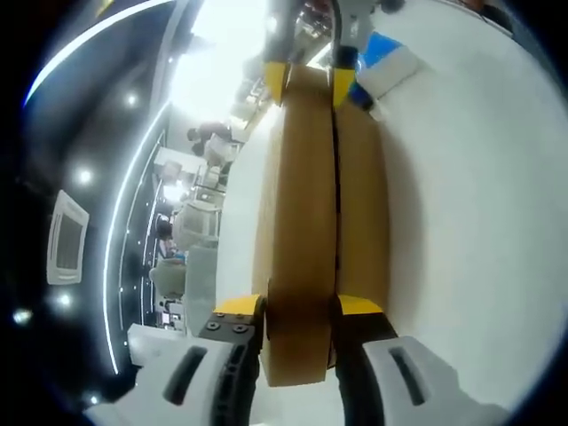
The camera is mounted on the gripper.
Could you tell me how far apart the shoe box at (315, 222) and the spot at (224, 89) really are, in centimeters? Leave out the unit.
442.3
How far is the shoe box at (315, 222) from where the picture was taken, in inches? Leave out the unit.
4.6
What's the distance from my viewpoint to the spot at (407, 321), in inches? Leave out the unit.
5.8
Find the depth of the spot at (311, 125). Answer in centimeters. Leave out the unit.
13.5
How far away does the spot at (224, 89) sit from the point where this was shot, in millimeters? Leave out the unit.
3221
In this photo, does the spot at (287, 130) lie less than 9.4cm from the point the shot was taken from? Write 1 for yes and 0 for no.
0
